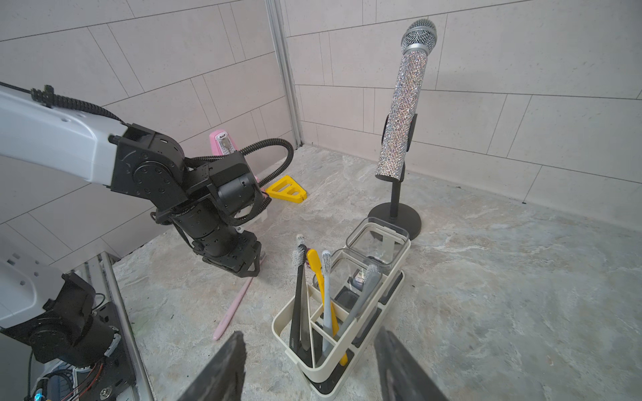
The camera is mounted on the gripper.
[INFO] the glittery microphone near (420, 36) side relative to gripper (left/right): right
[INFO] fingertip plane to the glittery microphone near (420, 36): 34.6 cm
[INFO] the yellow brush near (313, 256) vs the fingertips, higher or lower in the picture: higher
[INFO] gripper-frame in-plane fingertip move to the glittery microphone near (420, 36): right: 15.9 cm, then up: 15.6 cm
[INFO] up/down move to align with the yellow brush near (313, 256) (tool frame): down: 6.4 cm
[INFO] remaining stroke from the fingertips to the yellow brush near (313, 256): 13.9 cm
